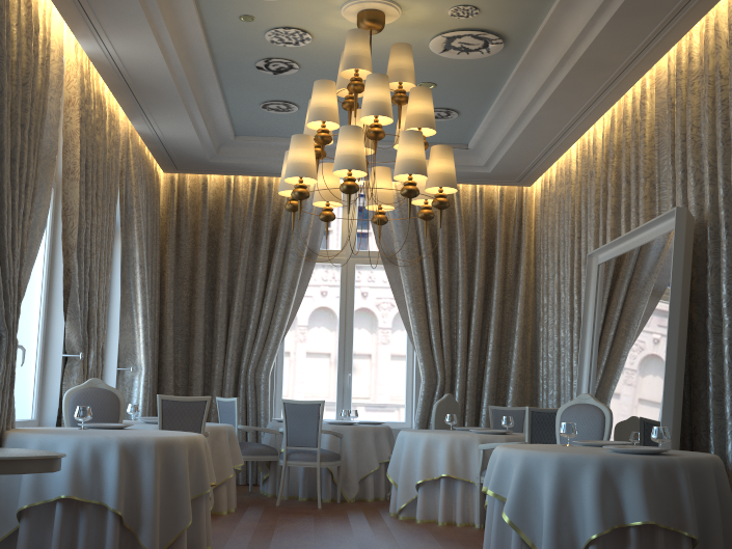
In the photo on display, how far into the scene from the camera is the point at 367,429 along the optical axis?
10.5m

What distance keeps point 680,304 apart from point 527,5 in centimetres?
268

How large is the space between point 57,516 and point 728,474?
4569mm

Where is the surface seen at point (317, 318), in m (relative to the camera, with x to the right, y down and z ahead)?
(-1.01, 0.90, 19.01)

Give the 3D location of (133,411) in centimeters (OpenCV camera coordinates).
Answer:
(-237, 140, 932)

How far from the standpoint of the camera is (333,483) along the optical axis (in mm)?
10334

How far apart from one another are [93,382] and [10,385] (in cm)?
144

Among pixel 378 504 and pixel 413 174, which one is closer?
pixel 413 174

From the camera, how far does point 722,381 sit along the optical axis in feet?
22.4

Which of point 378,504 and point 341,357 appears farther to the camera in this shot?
point 341,357

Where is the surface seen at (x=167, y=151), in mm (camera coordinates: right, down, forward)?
(-2420, -1507, 11158)

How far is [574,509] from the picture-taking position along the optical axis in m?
5.65

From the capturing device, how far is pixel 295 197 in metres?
7.03

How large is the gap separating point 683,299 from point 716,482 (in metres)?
1.51

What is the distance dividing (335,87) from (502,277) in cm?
567

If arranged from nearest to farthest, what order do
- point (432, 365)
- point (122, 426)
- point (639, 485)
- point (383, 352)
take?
point (639, 485), point (122, 426), point (432, 365), point (383, 352)

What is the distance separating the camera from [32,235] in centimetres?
703

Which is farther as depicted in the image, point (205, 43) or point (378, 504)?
point (378, 504)

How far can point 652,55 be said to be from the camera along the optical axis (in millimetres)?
7801

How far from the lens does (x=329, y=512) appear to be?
9199mm

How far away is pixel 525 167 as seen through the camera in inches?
454

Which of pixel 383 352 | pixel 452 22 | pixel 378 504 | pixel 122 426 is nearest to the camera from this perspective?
pixel 122 426

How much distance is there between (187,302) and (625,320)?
6.26m
